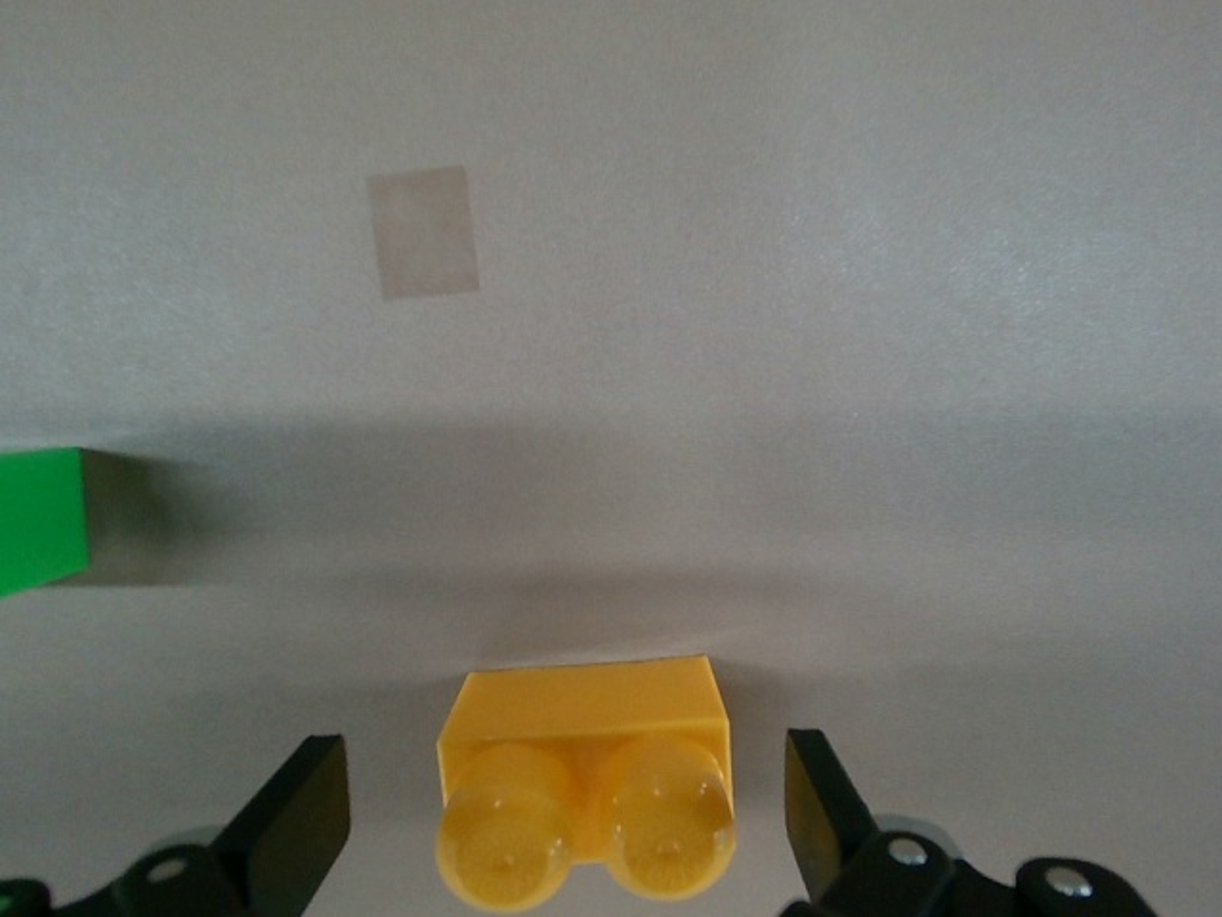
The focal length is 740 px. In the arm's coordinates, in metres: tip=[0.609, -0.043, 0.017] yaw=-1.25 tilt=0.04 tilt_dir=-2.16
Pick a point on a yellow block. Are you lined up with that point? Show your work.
Yellow block: pixel (585, 780)
Going straight down, the gripper lands at: (570, 746)
Gap right in the image: about 0.003 m
Gap up in the image: about -0.003 m
Image right, in the arm's axes = (cos(yaw), sin(yaw)) = (cos(-1.25), sin(-1.25)) = (0.315, -0.949)
Image up, in the arm's axes = (-sin(yaw), cos(yaw)) = (0.949, 0.315)
Move = gap right * image right + gap up * image up = 0.003 * (0.315, -0.949) + (-0.003) * (0.949, 0.315) = (-0.002, -0.004) m
Target = tip + move = (0.609, -0.043) + (-0.002, -0.004) = (0.607, -0.047) m
Distance to move = sqrt((-0.002)^2 + (-0.004)^2) = 0.004 m
Lined up (within 0.02 m)? 0.004 < 0.02, so yes
